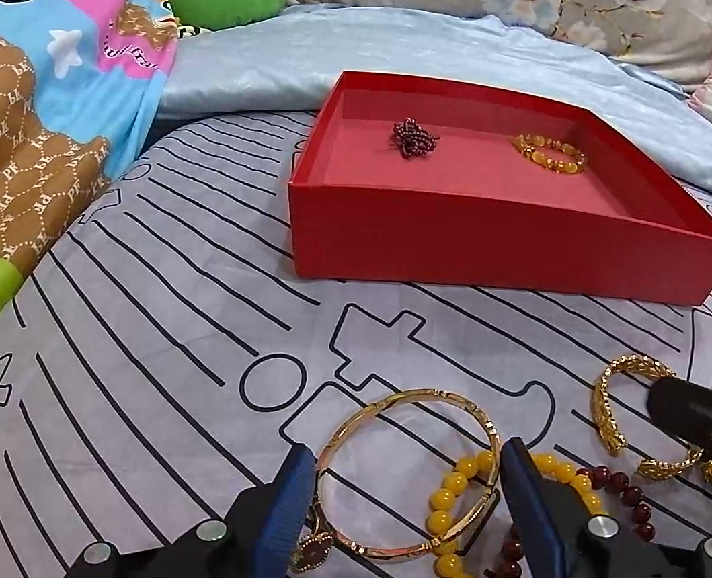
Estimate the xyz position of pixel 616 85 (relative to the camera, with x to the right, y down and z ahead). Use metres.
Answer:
(0.512, -0.443, 0.652)

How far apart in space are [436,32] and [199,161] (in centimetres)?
68.1

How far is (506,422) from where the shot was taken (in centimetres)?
14.0

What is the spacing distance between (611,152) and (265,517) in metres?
0.365

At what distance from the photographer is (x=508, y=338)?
0.559ft

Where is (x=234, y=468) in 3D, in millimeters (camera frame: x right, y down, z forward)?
(-42, 59, 125)

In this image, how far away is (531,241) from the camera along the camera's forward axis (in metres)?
0.172

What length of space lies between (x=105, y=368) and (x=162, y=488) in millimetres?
64

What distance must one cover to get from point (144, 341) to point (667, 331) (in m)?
0.261

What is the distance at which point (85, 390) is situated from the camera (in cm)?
14.4

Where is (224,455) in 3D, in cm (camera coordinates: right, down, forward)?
(-4.7, 5.5, 12.9)

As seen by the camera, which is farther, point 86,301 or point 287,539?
point 86,301

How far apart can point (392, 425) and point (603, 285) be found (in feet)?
0.439

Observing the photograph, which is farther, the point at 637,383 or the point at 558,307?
the point at 558,307

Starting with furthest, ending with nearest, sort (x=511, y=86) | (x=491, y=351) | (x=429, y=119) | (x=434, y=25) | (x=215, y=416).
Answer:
(x=434, y=25) > (x=511, y=86) > (x=429, y=119) > (x=491, y=351) > (x=215, y=416)

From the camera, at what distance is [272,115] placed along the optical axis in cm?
37.6

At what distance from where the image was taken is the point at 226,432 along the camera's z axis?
0.445ft

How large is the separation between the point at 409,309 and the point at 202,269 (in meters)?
0.106

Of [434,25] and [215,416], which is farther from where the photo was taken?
[434,25]

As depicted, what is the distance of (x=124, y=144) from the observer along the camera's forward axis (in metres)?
0.329

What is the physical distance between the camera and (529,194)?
0.275 metres

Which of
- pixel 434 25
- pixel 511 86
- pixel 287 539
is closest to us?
pixel 287 539

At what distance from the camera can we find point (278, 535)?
0.077 metres
